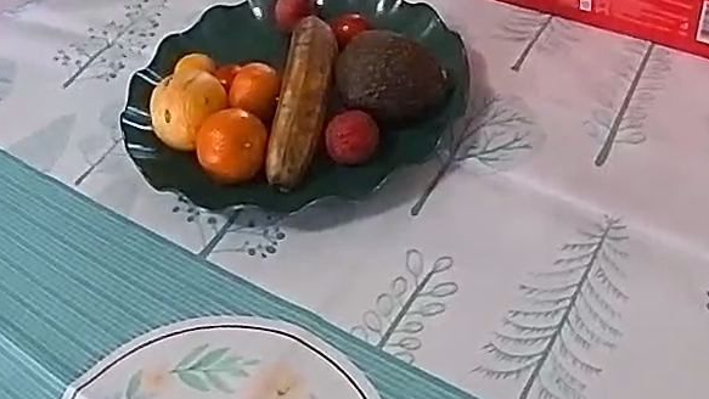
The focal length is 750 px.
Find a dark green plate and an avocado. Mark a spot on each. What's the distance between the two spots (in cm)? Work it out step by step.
Dark green plate: pixel (238, 34), depth ~ 55.3 cm
Avocado: pixel (388, 72), depth ~ 44.7 cm
Difference across the image ~ 13.0 cm
Depth difference = 55.3 - 44.7 = 10.6 cm
Distance = sqrt(difference across the image**2 + depth difference**2) = sqrt(13.0**2 + 10.6**2) = 16.8 cm
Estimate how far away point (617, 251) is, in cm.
41.6
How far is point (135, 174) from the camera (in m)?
0.494
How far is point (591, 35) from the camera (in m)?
0.532
